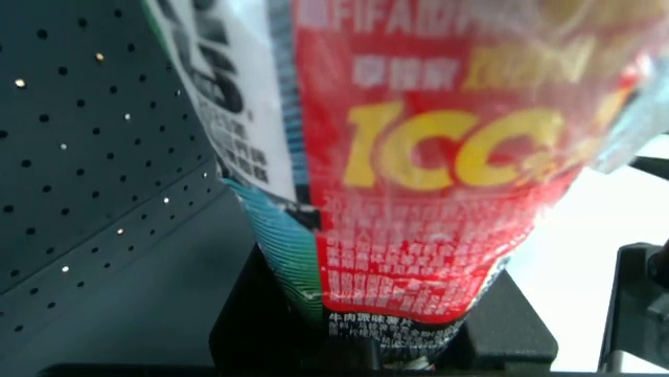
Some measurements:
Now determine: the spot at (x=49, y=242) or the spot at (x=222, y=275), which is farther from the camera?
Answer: Seen from the camera, of the spot at (x=49, y=242) and the spot at (x=222, y=275) the further one is the spot at (x=222, y=275).
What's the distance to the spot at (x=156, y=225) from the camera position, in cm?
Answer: From where the picture was taken, the spot at (x=156, y=225) is about 34.6 cm away.
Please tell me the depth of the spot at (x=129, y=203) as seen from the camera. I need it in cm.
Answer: The camera depth at the spot at (x=129, y=203) is 31.1 cm.
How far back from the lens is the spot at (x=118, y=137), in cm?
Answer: The depth of the spot at (x=118, y=137) is 27.7 cm.
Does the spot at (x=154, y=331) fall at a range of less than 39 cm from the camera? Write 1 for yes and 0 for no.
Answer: 1
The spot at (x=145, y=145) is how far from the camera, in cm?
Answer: The distance between the camera and the spot at (x=145, y=145) comes out to 30.0 cm.
